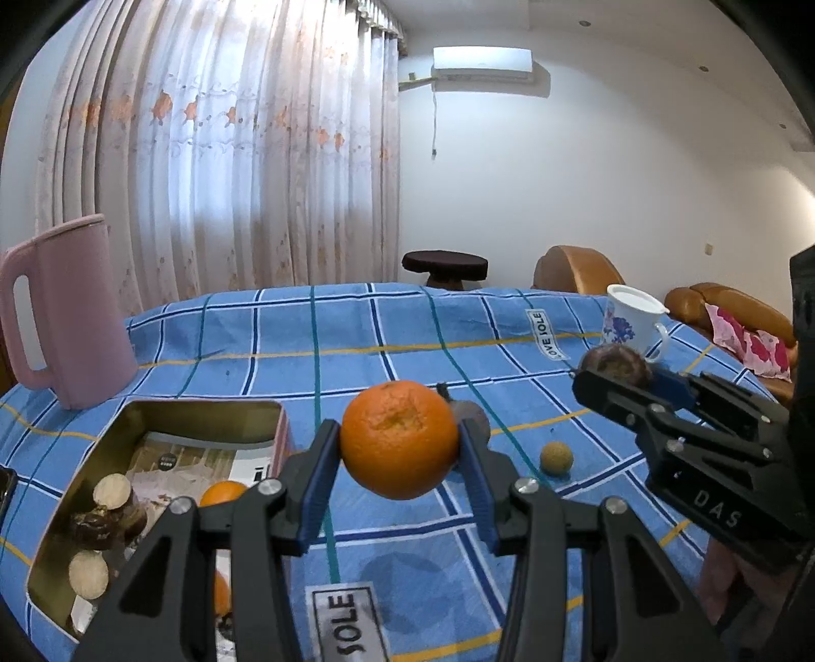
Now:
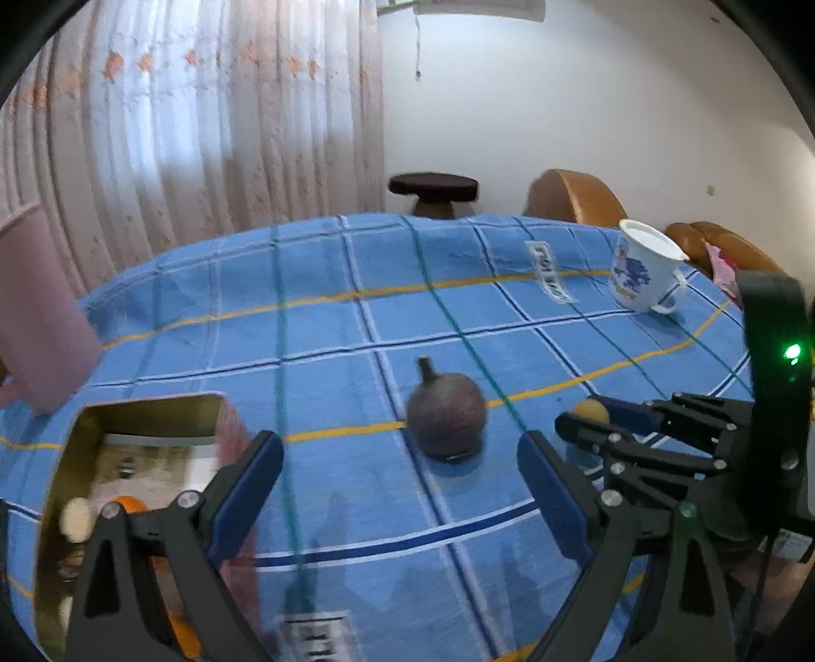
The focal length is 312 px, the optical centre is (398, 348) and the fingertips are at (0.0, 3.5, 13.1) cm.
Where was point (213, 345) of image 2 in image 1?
[251, 377]
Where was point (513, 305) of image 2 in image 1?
[513, 362]
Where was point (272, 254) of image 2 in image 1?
[309, 308]
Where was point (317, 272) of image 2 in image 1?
[348, 327]
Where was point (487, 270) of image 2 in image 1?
[492, 334]
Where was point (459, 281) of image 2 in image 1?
[468, 342]
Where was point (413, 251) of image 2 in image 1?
[430, 316]
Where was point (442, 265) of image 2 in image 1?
[454, 328]
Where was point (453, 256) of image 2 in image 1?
[463, 322]
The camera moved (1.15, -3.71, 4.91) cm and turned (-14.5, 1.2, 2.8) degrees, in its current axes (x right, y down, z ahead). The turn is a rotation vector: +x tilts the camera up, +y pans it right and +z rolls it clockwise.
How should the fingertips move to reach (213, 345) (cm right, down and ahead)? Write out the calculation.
Same point in image 1: (251, 377)
Lens distortion: too large to triangulate
Estimated depth ~ 26.0 cm
Right of the camera ~ -17.6 cm
Down from the camera ~ -0.3 cm
From the fingertips = (right, down, depth) - fingertips = (-17.6, -0.3, 26.0) - (0.0, 3.5, 13.1) = (-17.6, -3.8, 12.9) cm
If I closed now, would that point be between the fingertips? no
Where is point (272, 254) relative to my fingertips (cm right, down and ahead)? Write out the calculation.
Same point in image 1: (309, 308)
Lens distortion: too large to triangulate
Estimated depth ~ 30.8 cm
Right of the camera ~ -13.7 cm
Down from the camera ~ -10.2 cm
From the fingertips = (right, down, depth) - fingertips = (-13.7, -10.2, 30.8) - (0.0, 3.5, 13.1) = (-13.7, -13.7, 17.7) cm
If I closed now, would that point be between the fingertips? no
